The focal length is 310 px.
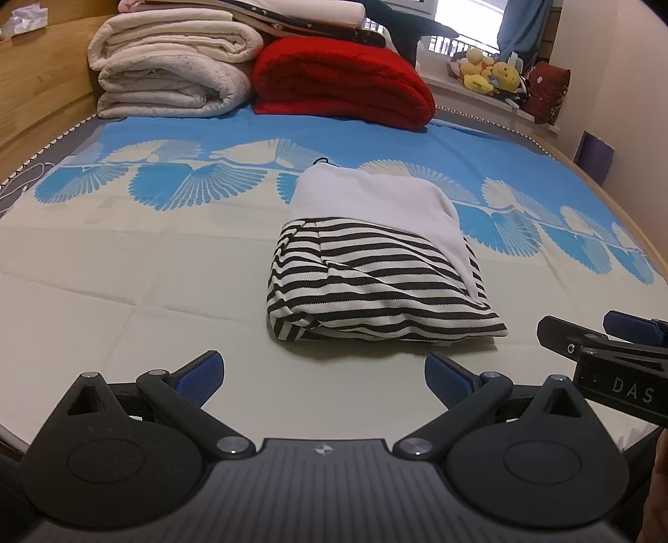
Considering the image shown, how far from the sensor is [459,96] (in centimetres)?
120.4

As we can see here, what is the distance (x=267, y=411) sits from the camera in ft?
0.82

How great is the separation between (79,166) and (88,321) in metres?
0.52

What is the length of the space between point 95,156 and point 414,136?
0.90m

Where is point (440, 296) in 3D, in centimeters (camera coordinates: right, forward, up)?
(9.5, 24.7, -1.4)

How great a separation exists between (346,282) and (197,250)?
9.37 inches

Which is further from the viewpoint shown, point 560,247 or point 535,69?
point 535,69

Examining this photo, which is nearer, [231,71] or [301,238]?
[301,238]

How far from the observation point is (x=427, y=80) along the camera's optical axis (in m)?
1.16

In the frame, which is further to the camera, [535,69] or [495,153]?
[535,69]

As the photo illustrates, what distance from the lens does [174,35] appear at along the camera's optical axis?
65.2 centimetres

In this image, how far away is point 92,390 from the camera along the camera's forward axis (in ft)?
0.24

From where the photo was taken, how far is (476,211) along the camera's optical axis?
564 mm

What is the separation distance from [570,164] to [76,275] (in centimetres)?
172.9

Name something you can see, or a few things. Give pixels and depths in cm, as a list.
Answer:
- bed sheet [125,267]: 34.7 cm

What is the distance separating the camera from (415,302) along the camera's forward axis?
23.9 cm

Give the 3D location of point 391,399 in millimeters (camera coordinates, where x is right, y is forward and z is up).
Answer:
(59, 266, -110)

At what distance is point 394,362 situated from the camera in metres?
0.29
